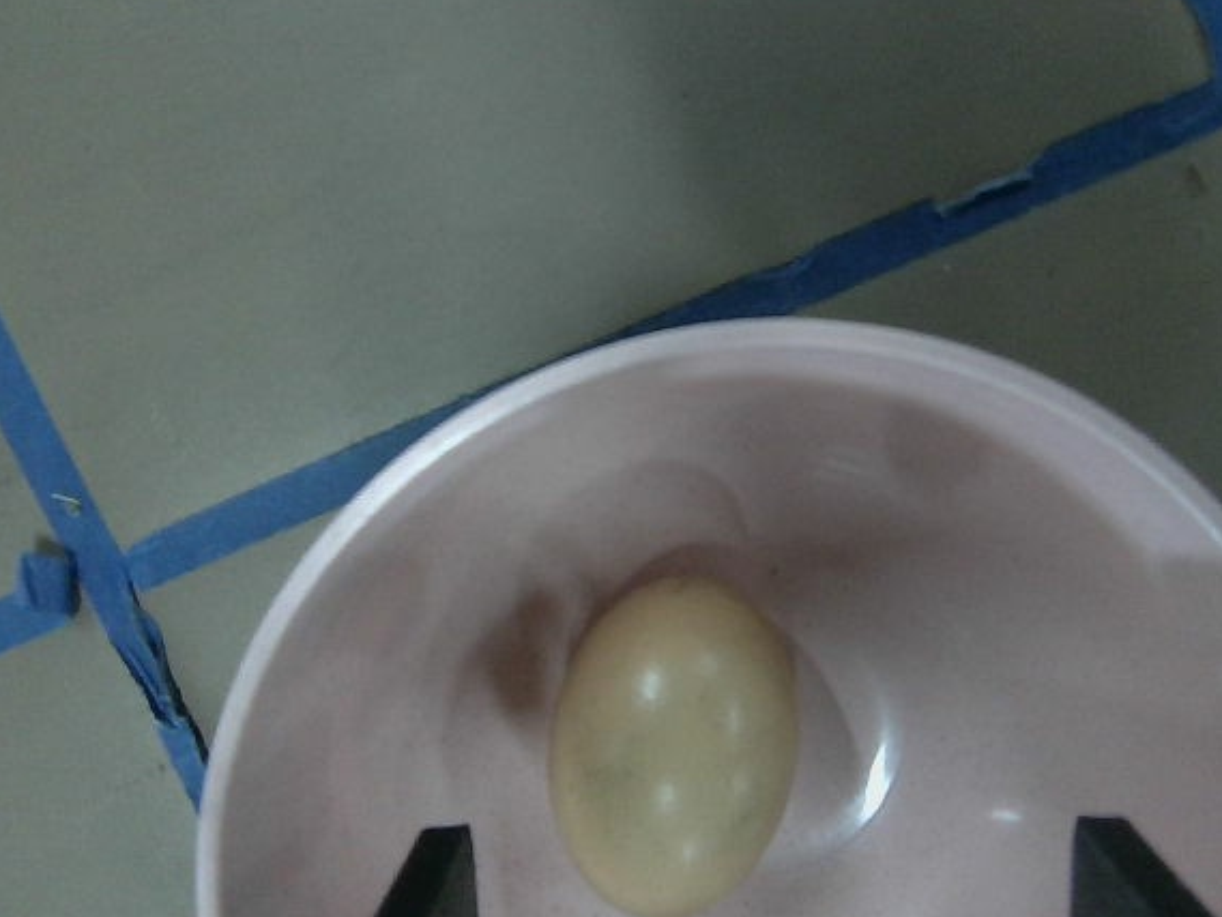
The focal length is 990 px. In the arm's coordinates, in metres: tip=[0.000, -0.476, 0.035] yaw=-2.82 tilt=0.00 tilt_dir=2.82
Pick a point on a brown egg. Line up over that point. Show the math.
Brown egg: at (675, 746)
Going straight down, the gripper lands at: (763, 835)
Offset right in the image ≈ -0.015 m
Offset up in the image ≈ 0.015 m
Image right, in the arm's axes = (cos(yaw), sin(yaw)) = (cos(-2.82), sin(-2.82)) = (-0.949, -0.316)
Image up, in the arm's axes = (-sin(yaw), cos(yaw)) = (0.316, -0.949)
Move = offset right * image right + offset up * image up = -0.015 * (-0.949, -0.316) + 0.015 * (0.316, -0.949) = (0.019, -0.009) m
Target = tip + move = (0.000, -0.476) + (0.019, -0.009) = (0.019, -0.485) m
Distance to move = sqrt(0.019^2 + (-0.009)^2) = 0.021 m
Lined up before the move (within 0.02 m)? 0.021 >= 0.02, so no
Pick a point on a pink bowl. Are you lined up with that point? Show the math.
Pink bowl: at (1027, 533)
Going straight down, the gripper lands at: (763, 835)
Offset right in the image ≈ 0.047 m
Offset up in the image ≈ 0.049 m
Image right, in the arm's axes = (cos(yaw), sin(yaw)) = (cos(-2.82), sin(-2.82)) = (-0.949, -0.316)
Image up, in the arm's axes = (-sin(yaw), cos(yaw)) = (0.316, -0.949)
Move = offset right * image right + offset up * image up = 0.047 * (-0.949, -0.316) + 0.049 * (0.316, -0.949) = (-0.029, -0.061) m
Target = tip + move = (0.000, -0.476) + (-0.029, -0.061) = (-0.029, -0.537) m
Distance to move = sqrt((-0.029)^2 + (-0.061)^2) = 0.068 m
Lined up (within 0.02 m)? 0.068 >= 0.02, so no
